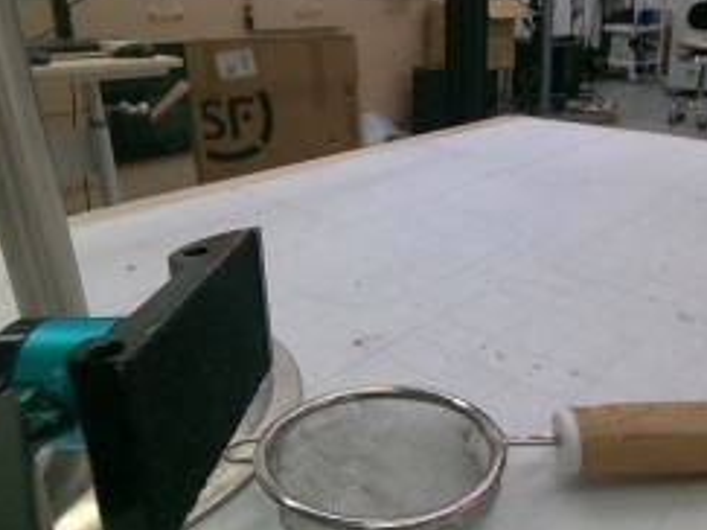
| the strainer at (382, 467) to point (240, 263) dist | 0.118 m. |
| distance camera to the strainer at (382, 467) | 0.193 m. |
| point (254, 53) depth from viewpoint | 1.906 m. |
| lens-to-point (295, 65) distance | 1.952 m. |
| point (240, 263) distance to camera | 0.095 m. |
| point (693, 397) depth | 0.212 m. |
